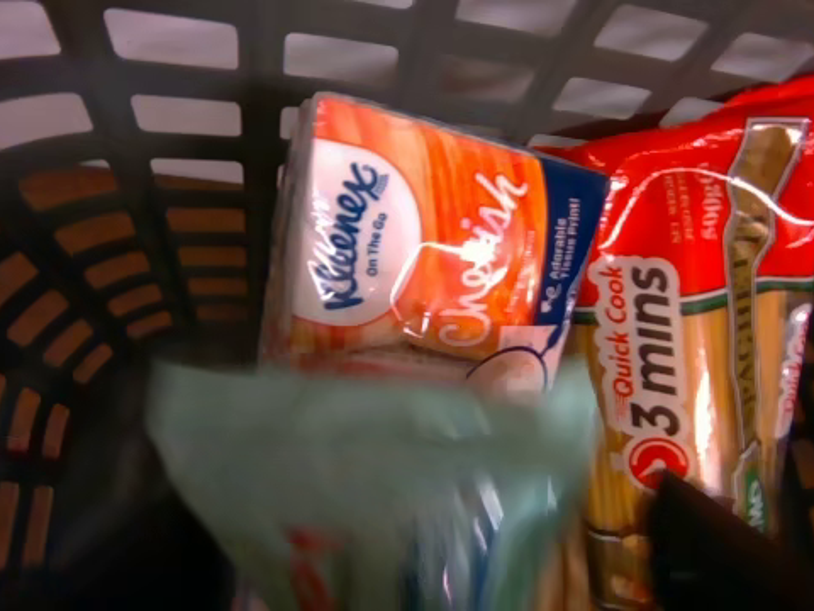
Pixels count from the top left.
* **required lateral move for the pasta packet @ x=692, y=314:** right
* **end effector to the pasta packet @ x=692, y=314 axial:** 2.9 in
